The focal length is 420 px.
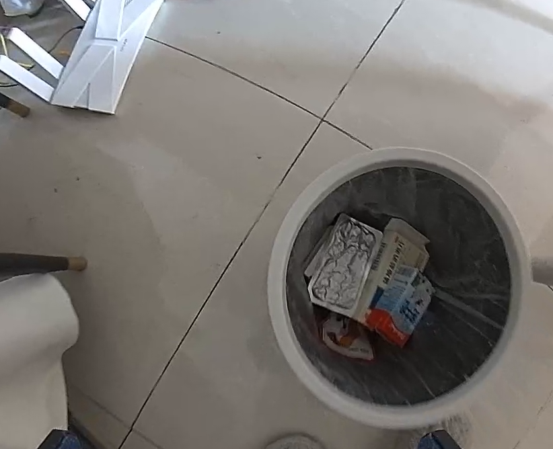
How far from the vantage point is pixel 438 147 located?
626mm

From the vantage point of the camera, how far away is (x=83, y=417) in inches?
23.60

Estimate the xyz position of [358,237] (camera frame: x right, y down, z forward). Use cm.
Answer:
(9.8, 1.4, 49.1)

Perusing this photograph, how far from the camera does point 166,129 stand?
0.65 meters

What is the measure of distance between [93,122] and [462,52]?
65.5cm

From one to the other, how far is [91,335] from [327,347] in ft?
1.33

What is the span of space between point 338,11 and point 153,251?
20.60 inches

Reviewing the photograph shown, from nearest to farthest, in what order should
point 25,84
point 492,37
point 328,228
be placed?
point 328,228 < point 25,84 < point 492,37

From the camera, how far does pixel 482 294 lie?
39.5cm

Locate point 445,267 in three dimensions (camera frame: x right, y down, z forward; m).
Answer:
(0.208, 0.045, 0.478)

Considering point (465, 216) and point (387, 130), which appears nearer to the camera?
point (465, 216)

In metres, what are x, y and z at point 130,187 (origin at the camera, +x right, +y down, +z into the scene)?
(-0.234, -0.066, 0.640)

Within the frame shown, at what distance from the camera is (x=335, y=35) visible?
65.6 centimetres

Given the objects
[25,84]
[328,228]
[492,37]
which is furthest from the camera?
[492,37]

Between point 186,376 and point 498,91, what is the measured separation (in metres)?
0.72

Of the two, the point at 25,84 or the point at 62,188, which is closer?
the point at 25,84

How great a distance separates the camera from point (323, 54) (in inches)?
25.67

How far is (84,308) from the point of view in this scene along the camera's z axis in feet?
2.04

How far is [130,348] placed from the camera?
0.61 metres

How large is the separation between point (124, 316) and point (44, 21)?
0.64 metres

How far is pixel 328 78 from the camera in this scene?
2.120 feet

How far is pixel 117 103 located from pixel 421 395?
2.077 ft
